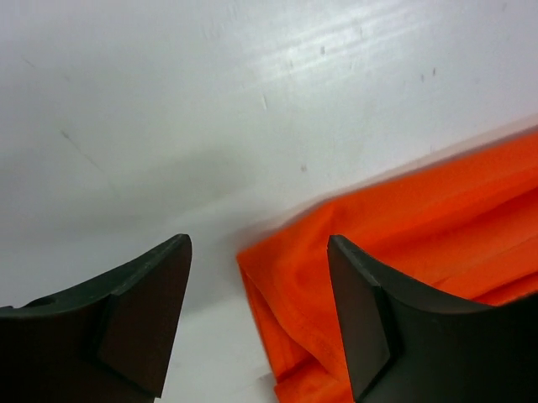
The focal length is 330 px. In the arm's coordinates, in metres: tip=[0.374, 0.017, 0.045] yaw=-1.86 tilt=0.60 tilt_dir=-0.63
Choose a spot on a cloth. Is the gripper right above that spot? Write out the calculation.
Cloth: pixel (452, 224)
Spot straight below the gripper: (244, 211)
Gap right in the picture ≈ 0.138 m
Gap up in the picture ≈ -0.019 m
Picture right, in the arm's axes = (cos(yaw), sin(yaw)) = (cos(-1.86), sin(-1.86)) = (-0.285, -0.958)
Picture up, in the arm's axes = (-sin(yaw), cos(yaw)) = (0.958, -0.285)
Move = gap right * picture right + gap up * picture up = 0.138 * (-0.285, -0.958) + (-0.019) * (0.958, -0.285) = (-0.058, -0.127) m
New position = tip + move = (0.374, 0.017) + (-0.058, -0.127) = (0.316, -0.110) m
Length of the move = sqrt((-0.058)^2 + (-0.127)^2) = 0.140 m
Lined up (within 0.02 m)? 0.140 >= 0.02, so no
